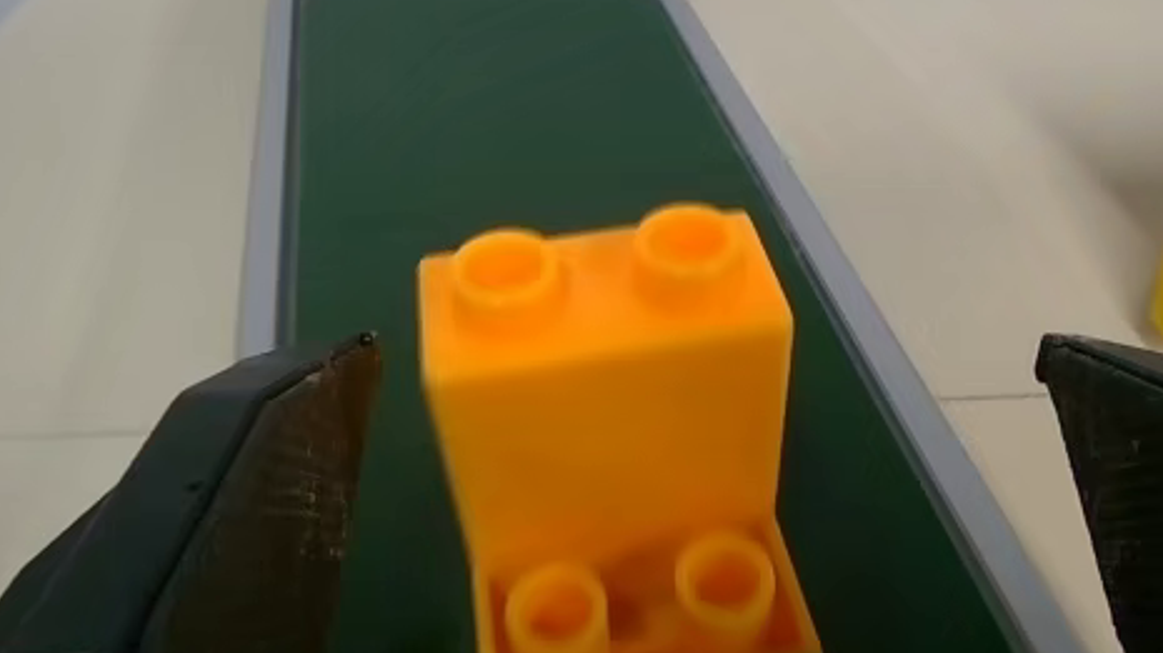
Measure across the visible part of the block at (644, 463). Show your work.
True size ≈ 3.4 cm
Edge pixels: (454, 497), (782, 440)
Size in pixels = √((782 − 454)² + (497 − 440)²) = 333 px
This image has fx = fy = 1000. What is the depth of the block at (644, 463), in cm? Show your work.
Distance from the camera = focal length × true size ÷ size in pixels = 1000 × 3.4 ÷ 333 = 10.2 cm
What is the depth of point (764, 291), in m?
0.092
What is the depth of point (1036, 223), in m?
0.274
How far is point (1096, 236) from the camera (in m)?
0.269
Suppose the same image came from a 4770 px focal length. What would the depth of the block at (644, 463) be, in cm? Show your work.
Distance from the camera = focal length × true size ÷ size in pixels = 4770 × 3.4 ÷ 333 = 48.7 cm
